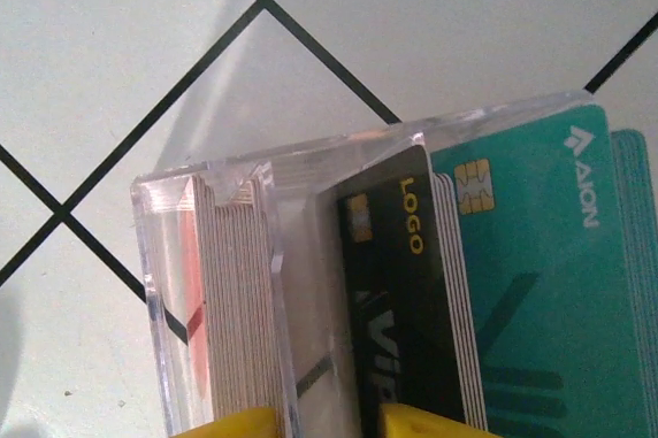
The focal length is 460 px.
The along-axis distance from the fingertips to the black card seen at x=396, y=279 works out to 2.2 centimeters.
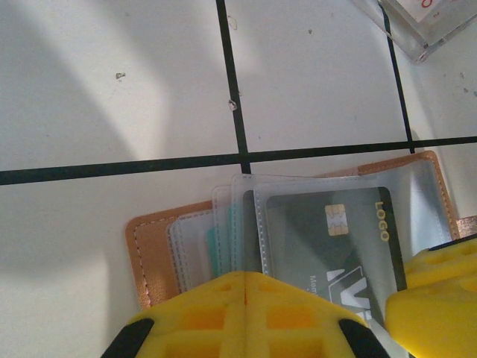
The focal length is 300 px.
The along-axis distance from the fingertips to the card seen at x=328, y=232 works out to 2.0 centimeters.
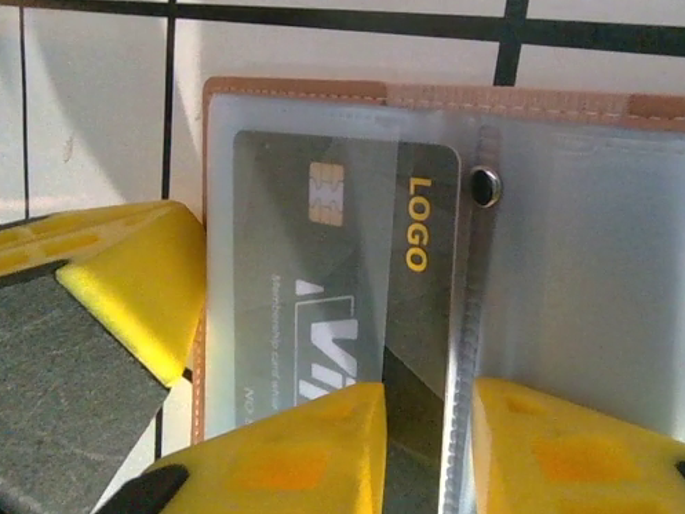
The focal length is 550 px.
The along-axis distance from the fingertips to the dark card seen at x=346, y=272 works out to 2.2 centimeters.
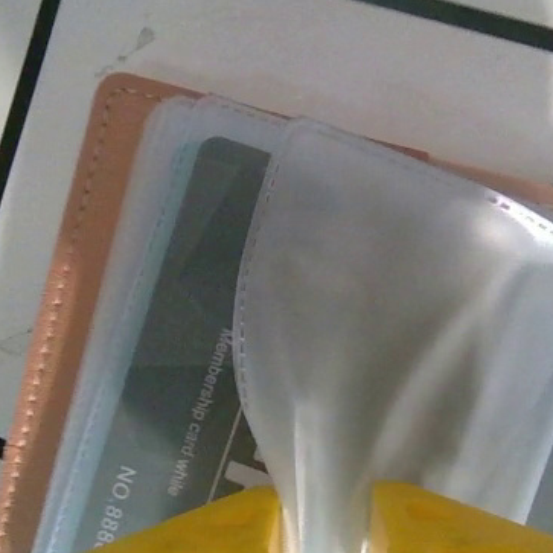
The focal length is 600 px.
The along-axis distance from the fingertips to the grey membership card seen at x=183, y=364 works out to 1.9 centimeters.
